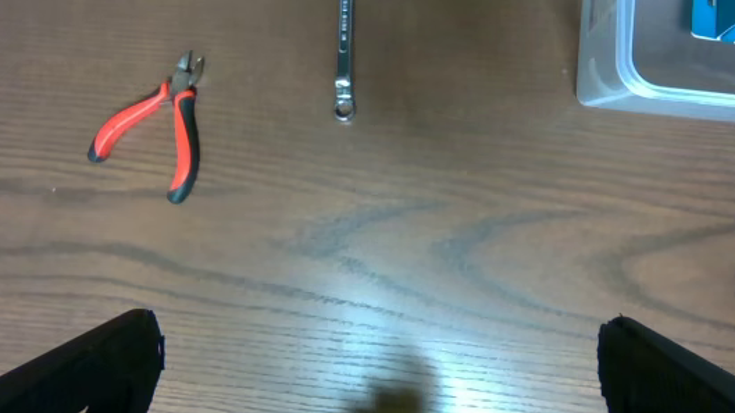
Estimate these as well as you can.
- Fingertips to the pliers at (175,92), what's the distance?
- About 0.299 metres
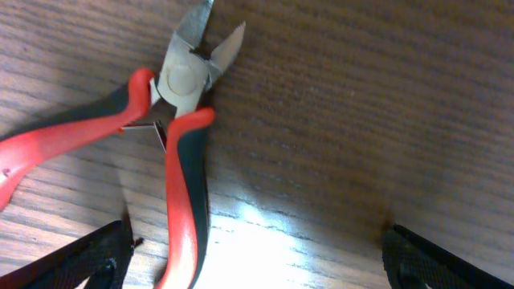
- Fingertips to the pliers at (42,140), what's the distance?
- About 0.076 metres
